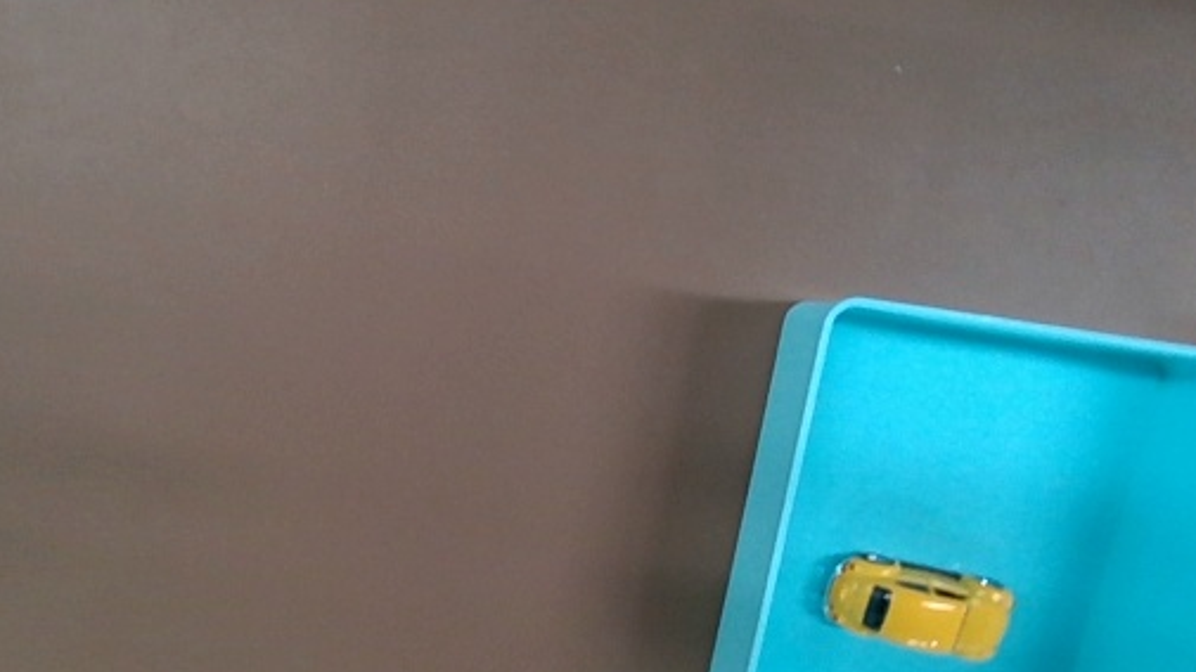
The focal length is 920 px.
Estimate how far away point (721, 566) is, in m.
0.550
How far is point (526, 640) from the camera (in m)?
0.561
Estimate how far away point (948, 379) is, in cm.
52.1
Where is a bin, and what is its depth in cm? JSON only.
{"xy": [773, 550], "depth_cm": 44.1}
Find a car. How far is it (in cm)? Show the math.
Location: (917, 606)
Opposite edges: (829, 590), (1007, 626)
Size in the image = √((1007 - 829)² + (626 - 590)²) = 182 px
Actual size ≈ 10.4 cm
Depth = focal length × actual size / size in the image = 920 × 10.4 / 182 = 52.6 cm
